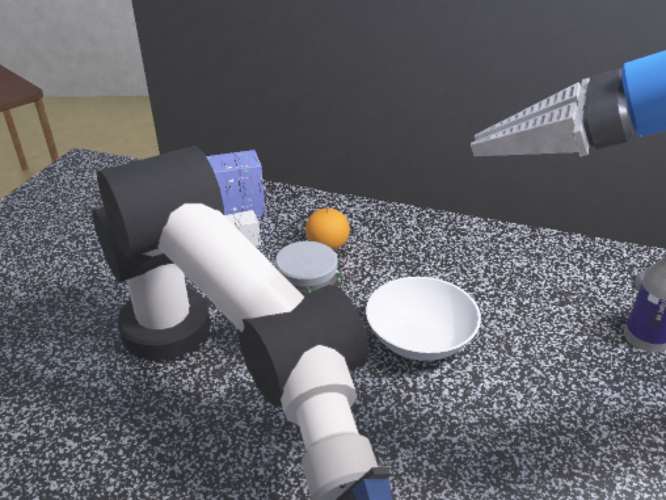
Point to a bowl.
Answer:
(422, 318)

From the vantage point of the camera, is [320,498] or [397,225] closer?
[320,498]

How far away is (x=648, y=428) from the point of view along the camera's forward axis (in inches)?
29.18

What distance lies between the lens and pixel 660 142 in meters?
1.232

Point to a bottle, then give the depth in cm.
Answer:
(661,299), 79.3 cm

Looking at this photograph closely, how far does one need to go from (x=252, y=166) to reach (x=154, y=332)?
1.142 feet

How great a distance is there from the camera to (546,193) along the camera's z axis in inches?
53.79

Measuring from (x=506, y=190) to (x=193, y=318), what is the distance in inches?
31.97

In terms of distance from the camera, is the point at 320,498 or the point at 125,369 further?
the point at 125,369

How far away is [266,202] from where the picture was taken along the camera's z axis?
3.743 ft

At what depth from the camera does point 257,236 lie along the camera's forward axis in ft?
3.359

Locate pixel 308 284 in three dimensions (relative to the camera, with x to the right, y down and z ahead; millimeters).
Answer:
(-28, 39, 740)

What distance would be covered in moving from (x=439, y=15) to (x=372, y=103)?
0.756 ft

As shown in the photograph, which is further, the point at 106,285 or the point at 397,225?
the point at 397,225

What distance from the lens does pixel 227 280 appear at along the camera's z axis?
0.613 meters

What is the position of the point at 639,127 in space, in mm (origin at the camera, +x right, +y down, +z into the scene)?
(224, -89, 472)

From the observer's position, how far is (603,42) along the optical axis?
1.165 m

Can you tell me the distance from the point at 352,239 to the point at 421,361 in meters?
0.286

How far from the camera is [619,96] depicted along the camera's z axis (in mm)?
465
